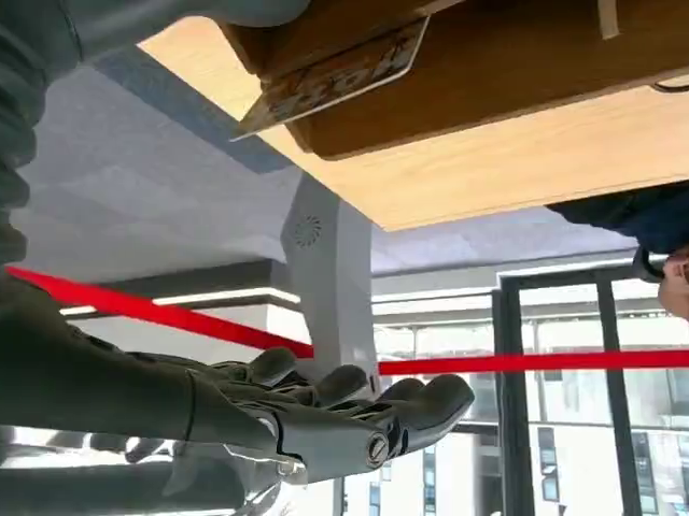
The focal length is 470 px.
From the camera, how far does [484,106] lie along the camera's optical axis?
13.9cm

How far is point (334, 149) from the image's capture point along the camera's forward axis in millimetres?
165

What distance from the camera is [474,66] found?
145 mm

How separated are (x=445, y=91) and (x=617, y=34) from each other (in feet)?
0.157

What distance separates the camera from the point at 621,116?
1.202ft

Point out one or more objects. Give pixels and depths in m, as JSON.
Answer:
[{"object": "printed card", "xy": [331, 75], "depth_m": 0.131}]

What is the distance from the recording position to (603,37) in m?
0.125

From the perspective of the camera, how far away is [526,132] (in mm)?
390

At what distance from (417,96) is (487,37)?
0.027m

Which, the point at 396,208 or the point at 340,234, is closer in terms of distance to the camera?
the point at 396,208

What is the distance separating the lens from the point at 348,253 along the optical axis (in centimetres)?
129.1

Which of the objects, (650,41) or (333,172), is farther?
(333,172)

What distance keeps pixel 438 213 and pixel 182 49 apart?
362mm

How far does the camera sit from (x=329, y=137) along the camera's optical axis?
16.7 centimetres

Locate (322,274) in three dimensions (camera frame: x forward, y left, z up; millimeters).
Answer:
(1251, 59, -45)

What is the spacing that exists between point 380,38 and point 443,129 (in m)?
0.033

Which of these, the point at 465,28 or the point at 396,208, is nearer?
the point at 465,28

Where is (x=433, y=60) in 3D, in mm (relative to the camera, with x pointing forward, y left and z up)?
(153, -29, 65)
